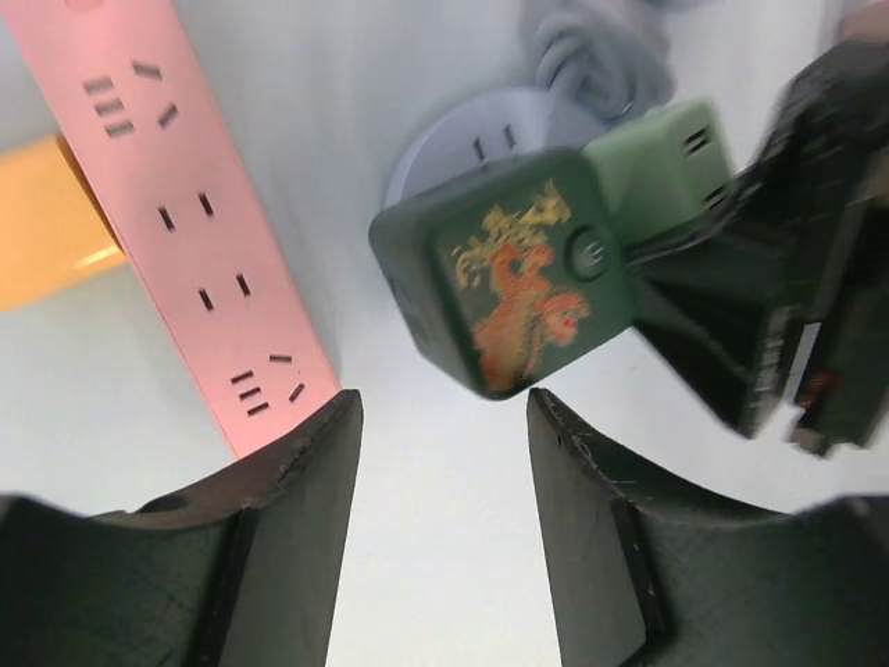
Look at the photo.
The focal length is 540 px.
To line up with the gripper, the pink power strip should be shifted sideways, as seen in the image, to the right.
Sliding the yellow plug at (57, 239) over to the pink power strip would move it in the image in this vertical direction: up.
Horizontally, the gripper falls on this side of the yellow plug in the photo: right
